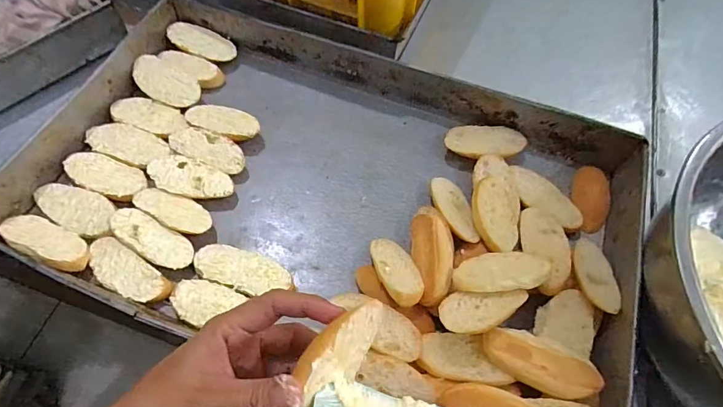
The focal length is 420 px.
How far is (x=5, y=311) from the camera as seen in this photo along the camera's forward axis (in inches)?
38.34

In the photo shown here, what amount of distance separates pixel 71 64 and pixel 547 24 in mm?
662

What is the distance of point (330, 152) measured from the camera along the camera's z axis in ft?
1.675

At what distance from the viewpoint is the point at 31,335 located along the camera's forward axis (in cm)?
97.1

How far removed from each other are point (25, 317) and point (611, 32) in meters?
1.324

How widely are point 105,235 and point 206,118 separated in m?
0.173

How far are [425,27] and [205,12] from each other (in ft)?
1.005

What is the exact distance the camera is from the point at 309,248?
451mm

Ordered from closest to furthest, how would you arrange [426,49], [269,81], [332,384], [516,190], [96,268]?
[332,384], [96,268], [516,190], [269,81], [426,49]

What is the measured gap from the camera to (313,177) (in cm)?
49.3

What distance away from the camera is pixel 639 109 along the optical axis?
573 mm

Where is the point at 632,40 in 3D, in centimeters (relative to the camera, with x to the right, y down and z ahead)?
(39.8, -23.9, 64.7)

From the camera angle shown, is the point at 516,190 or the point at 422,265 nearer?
the point at 422,265

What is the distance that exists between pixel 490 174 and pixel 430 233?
115 mm

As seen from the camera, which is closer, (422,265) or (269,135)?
(422,265)

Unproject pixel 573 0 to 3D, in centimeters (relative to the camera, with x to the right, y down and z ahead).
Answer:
(32.4, -30.9, 67.1)

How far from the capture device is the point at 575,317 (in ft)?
1.291

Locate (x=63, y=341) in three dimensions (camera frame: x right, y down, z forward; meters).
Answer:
(-0.718, 0.334, 0.989)

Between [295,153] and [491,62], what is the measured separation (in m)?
0.317

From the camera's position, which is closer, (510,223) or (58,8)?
(510,223)

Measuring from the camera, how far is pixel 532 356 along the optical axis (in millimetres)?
355

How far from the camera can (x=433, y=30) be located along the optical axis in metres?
0.633

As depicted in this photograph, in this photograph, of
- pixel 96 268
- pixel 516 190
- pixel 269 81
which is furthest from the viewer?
pixel 269 81
